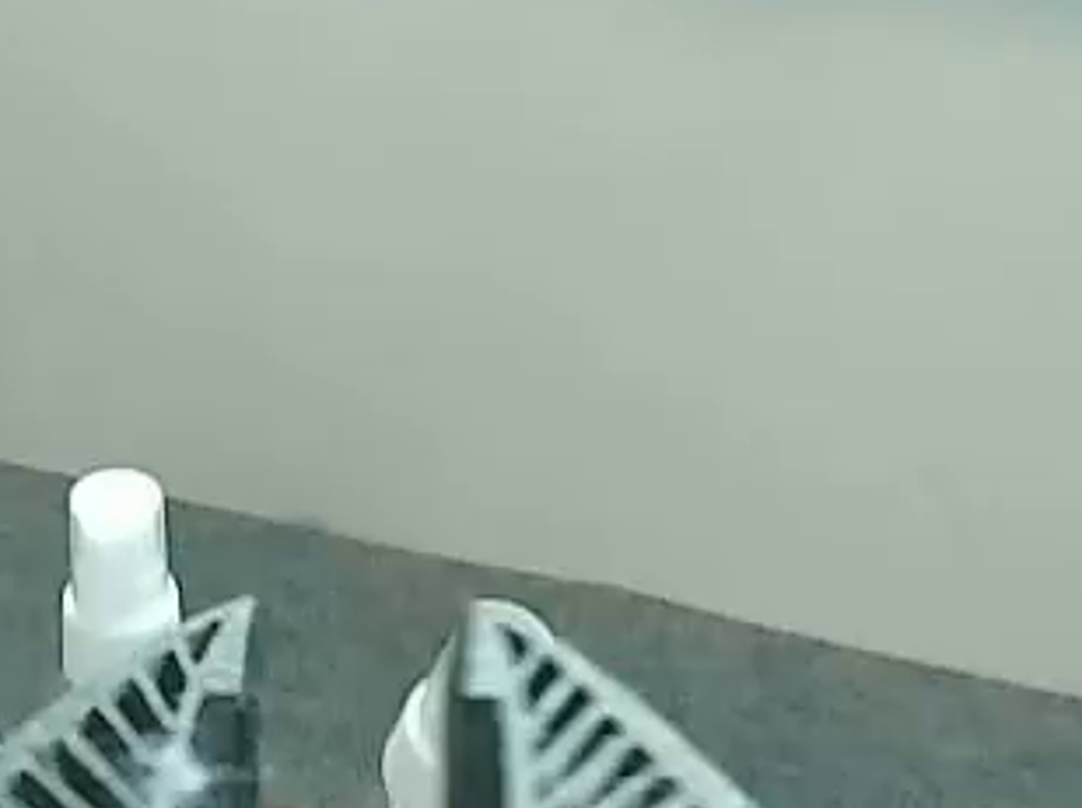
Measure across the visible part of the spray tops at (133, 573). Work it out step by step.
True size ~ 1.9 cm
Edges: (71, 573), (173, 573)
Size in pixels = 173 - 71 = 102 px
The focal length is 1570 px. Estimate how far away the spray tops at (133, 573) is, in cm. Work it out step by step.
Distance = focal length * true size / size in pixels = 1570 * 1.9 / 102 = 29.2 cm
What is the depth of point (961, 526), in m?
0.46
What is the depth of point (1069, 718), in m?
0.46
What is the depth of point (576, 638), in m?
0.48
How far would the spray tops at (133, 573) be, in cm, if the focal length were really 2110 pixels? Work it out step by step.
Distance = focal length * true size / size in pixels = 2110 * 1.9 / 102 = 39.3 cm
